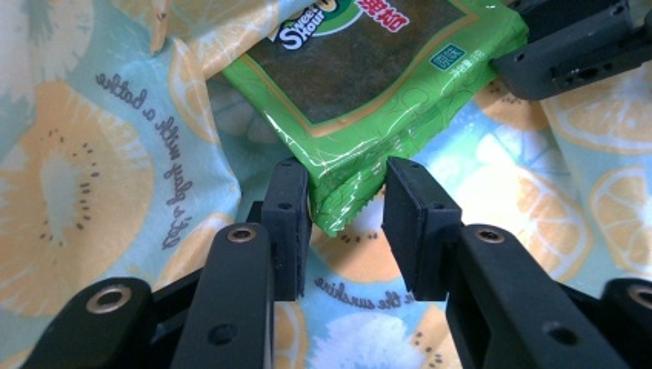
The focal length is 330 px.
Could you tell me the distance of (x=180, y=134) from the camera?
0.093 m

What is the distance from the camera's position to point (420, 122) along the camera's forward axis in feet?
0.333

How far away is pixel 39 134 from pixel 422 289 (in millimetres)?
93

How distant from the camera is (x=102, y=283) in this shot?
0.202 ft

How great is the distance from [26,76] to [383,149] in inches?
3.34

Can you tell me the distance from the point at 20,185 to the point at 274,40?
7.3 centimetres

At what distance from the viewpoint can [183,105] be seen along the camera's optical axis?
0.094 metres

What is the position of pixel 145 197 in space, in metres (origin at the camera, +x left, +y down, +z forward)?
(0.047, 0.004, 0.087)

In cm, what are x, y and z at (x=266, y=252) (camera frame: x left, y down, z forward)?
(1.1, 1.4, 6.6)

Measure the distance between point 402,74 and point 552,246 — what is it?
0.087m

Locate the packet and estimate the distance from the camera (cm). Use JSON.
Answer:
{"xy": [369, 93], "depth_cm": 9.9}

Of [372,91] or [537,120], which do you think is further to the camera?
[537,120]

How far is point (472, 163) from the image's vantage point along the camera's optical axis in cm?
13.4

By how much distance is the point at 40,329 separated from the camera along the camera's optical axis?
0.067 m

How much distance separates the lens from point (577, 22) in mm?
106

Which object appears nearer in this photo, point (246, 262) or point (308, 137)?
point (246, 262)

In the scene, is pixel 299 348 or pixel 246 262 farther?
pixel 299 348

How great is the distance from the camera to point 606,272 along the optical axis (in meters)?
0.122
